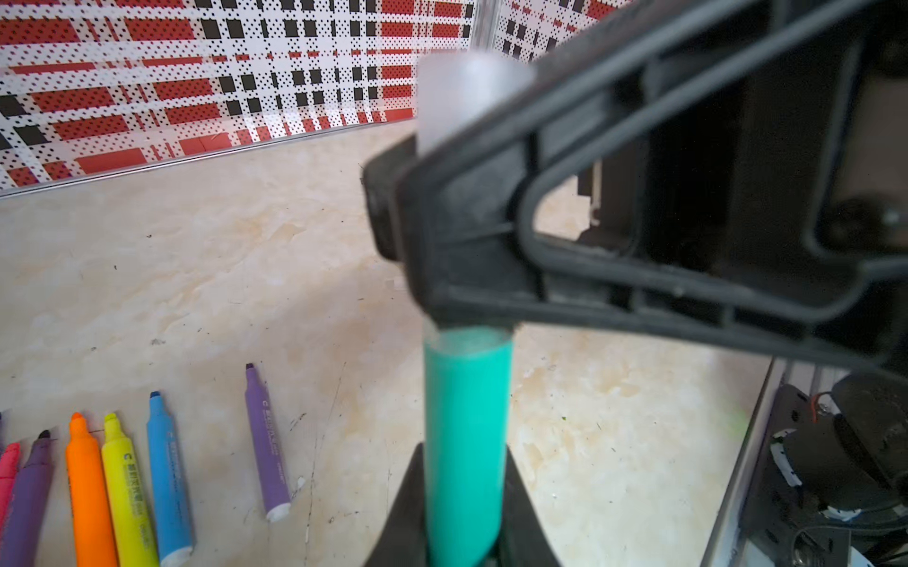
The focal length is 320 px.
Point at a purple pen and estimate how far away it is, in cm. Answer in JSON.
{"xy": [275, 494], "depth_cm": 22.2}
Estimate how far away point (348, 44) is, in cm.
57.1
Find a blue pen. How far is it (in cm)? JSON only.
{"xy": [171, 502], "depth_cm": 21.2}
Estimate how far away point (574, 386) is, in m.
0.334
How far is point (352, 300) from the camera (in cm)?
35.4
